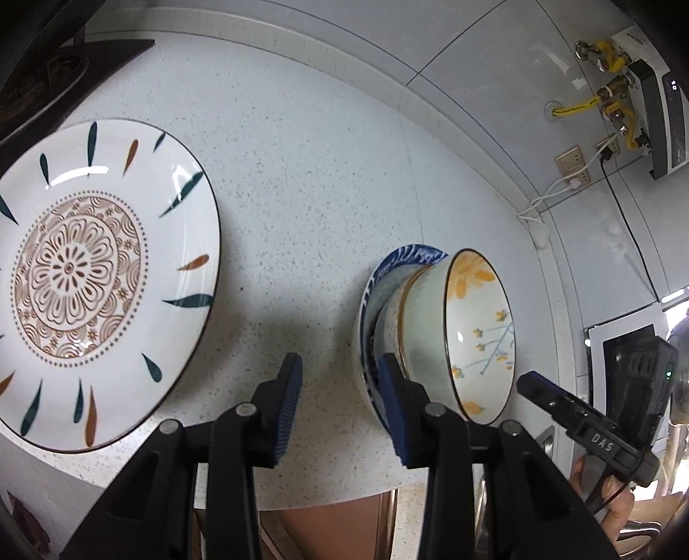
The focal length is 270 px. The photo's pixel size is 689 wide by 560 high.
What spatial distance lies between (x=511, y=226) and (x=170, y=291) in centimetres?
68.7

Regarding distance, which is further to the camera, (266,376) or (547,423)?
(547,423)

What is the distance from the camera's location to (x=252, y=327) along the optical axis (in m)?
0.177

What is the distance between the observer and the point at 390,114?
15.51 inches

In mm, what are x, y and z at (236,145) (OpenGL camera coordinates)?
(-104, 142, -219)

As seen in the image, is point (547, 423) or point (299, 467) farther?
point (547, 423)

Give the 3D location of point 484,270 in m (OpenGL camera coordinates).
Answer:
(0.119, 0.015, -0.197)

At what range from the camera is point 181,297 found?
0.404 feet

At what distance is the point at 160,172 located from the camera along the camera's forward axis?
0.421 feet

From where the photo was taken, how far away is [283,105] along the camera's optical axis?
0.892 feet

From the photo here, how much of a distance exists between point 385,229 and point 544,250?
638mm

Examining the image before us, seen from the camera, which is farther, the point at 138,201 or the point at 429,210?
the point at 429,210

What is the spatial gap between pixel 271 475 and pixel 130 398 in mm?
109

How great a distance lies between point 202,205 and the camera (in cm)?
13.0

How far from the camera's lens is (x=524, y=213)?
614mm

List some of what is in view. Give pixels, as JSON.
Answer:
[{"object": "yellow-flowered bowl", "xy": [478, 336]}, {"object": "heater", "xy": [654, 107]}, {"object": "blue-rimmed plate", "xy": [374, 280]}]

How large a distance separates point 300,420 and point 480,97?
57.6 centimetres

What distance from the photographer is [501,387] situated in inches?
6.87
